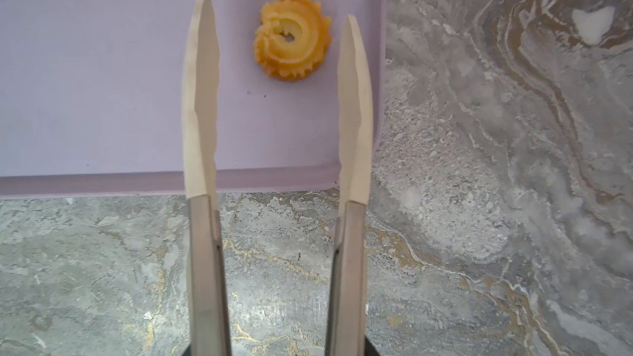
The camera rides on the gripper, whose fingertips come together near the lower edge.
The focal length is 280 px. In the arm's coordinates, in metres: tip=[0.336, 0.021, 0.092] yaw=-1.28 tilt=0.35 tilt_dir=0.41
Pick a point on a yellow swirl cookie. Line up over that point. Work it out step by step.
Yellow swirl cookie: pixel (291, 16)
Spot straight below the gripper: (296, 264)
Error right in the image: about -0.005 m
Error up in the image: about 0.130 m
Image right, in the arm's axes = (cos(yaw), sin(yaw)) = (cos(-1.28), sin(-1.28)) = (0.287, -0.958)
Image up, in the arm's axes = (-sin(yaw), cos(yaw)) = (0.958, 0.287)
Move = error right * image right + error up * image up = -0.005 * (0.287, -0.958) + 0.130 * (0.958, 0.287) = (0.123, 0.042) m
Target = tip + move = (0.336, 0.021) + (0.123, 0.042) = (0.459, 0.063) m
Length of the move = sqrt(0.123^2 + 0.042^2) = 0.130 m
Lined up to begin with (within 0.02 m)? 0.130 >= 0.02, so no
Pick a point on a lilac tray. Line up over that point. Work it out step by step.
Lilac tray: pixel (43, 37)
Spot straight below the gripper: (296, 264)
Error right in the image: about -0.146 m
Error up in the image: about 0.124 m
Image right, in the arm's axes = (cos(yaw), sin(yaw)) = (cos(-1.28), sin(-1.28)) = (0.287, -0.958)
Image up, in the arm's axes = (-sin(yaw), cos(yaw)) = (0.958, 0.287)
Move = error right * image right + error up * image up = -0.146 * (0.287, -0.958) + 0.124 * (0.958, 0.287) = (0.077, 0.175) m
Target = tip + move = (0.336, 0.021) + (0.077, 0.175) = (0.413, 0.196) m
Length of the move = sqrt(0.077^2 + 0.175^2) = 0.191 m
Lined up to begin with (within 0.02 m)? 0.191 >= 0.02, so no
